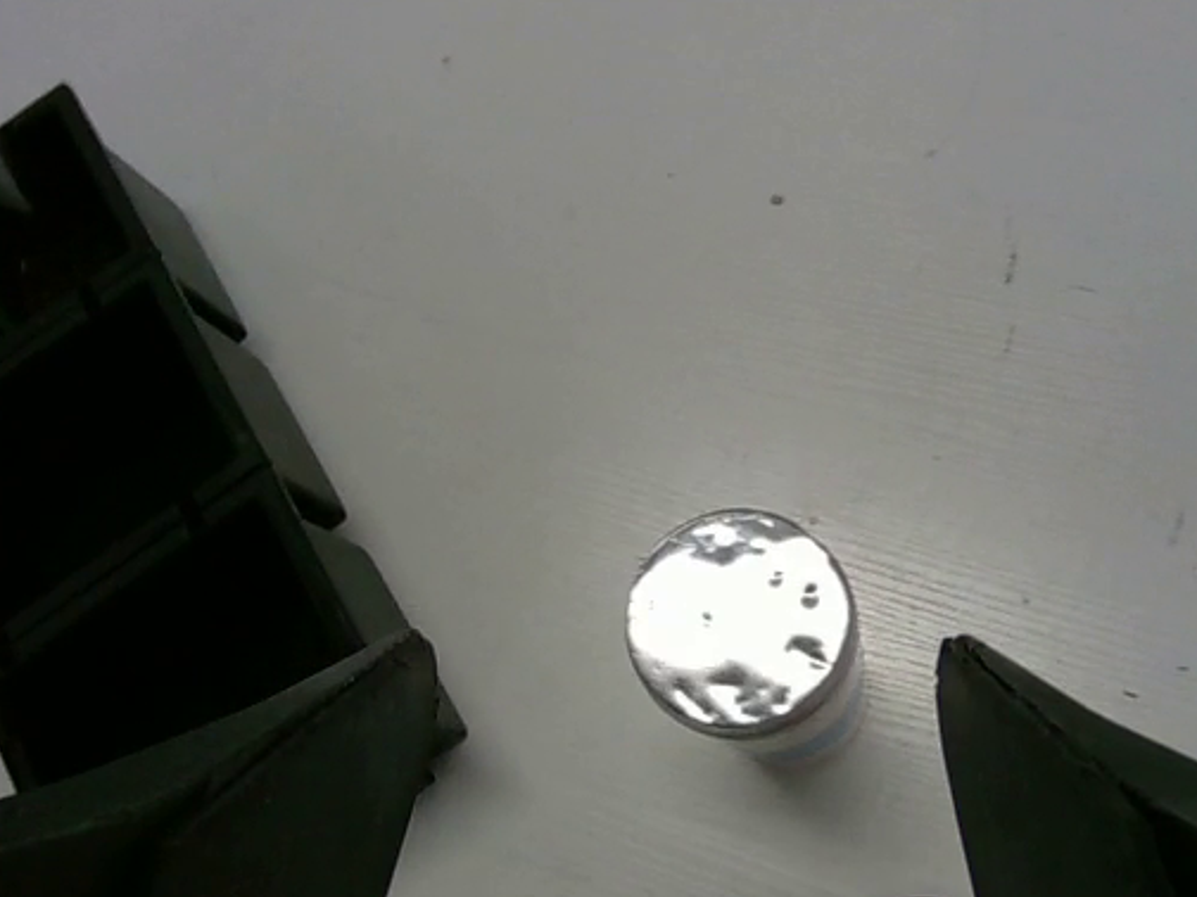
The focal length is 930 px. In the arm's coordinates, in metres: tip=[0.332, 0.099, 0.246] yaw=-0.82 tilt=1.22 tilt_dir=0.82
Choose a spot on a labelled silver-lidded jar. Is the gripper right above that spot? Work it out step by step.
Labelled silver-lidded jar: at (746, 620)
Spot straight below the gripper: (762, 724)
Offset right in the image ≈ -0.003 m
Offset up in the image ≈ 0.025 m
Image right, in the arm's axes = (cos(yaw), sin(yaw)) = (cos(-0.82), sin(-0.82)) = (0.682, -0.731)
Image up, in the arm's axes = (-sin(yaw), cos(yaw)) = (0.731, 0.682)
Move = offset right × image right + offset up × image up = -0.003 × (0.682, -0.731) + 0.025 × (0.731, 0.682) = (0.016, 0.019) m
New position = tip + move = (0.332, 0.099) + (0.016, 0.019) = (0.348, 0.118) m
Distance to move = √(0.016² + 0.019²) = 0.025 m
Lined up (within 0.02 m)? 0.025 ≥ 0.02, so no
